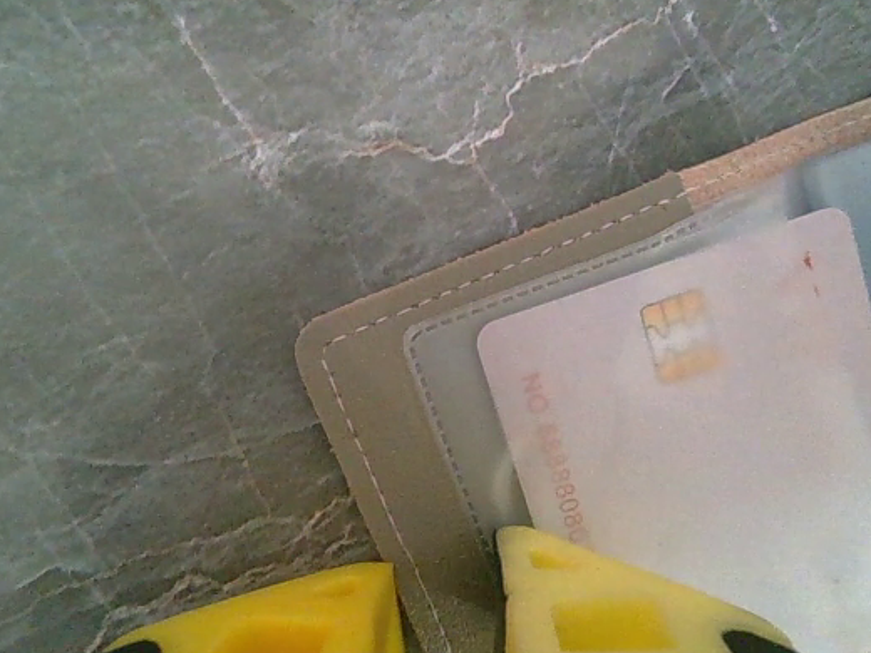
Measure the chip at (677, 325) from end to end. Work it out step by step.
Physical size ~ 1.2 cm
Opposite edges: (670, 297), (691, 376)
Size in the image = sqrt((691 - 670)**2 + (376 - 297)**2) = 82 px
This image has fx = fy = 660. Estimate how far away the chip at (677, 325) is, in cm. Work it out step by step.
Distance from the camera = focal length * physical size / size in the image = 660 * 1.2 / 82 = 9.7 cm
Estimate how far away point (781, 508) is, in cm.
9.7
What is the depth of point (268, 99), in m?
0.082
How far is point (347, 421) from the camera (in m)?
0.088
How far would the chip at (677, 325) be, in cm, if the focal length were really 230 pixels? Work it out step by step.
Distance from the camera = focal length * physical size / size in the image = 230 * 1.2 / 82 = 3.4 cm
